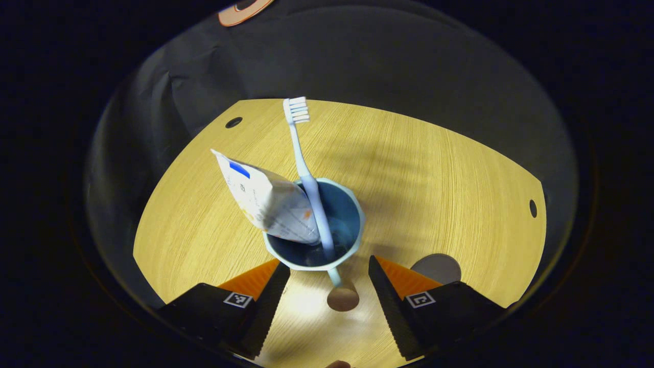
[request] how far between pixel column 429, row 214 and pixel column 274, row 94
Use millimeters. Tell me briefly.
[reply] Around 557 mm, point to point.
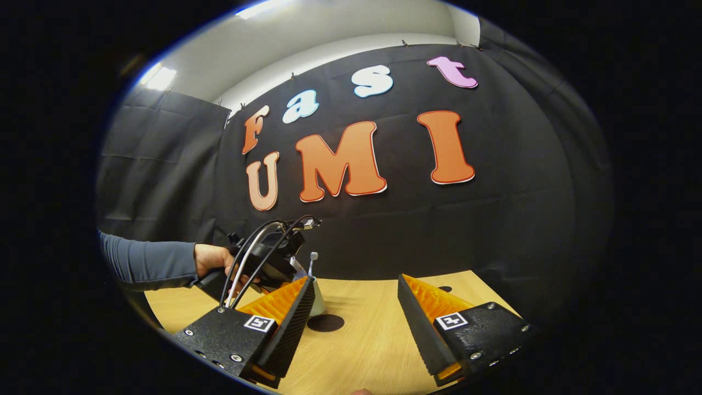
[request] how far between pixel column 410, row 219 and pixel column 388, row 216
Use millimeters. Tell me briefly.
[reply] Around 71 mm, point to point.
